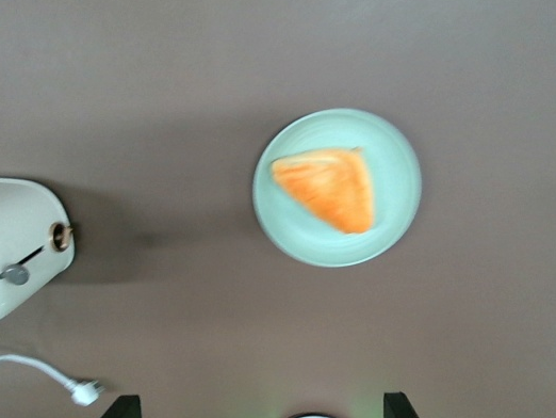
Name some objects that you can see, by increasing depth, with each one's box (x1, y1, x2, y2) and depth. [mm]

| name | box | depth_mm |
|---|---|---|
| toasted bread slice | [272, 148, 374, 234] | 480 |
| light green plate | [254, 109, 422, 267] | 499 |
| white power plug | [68, 381, 104, 406] | 655 |

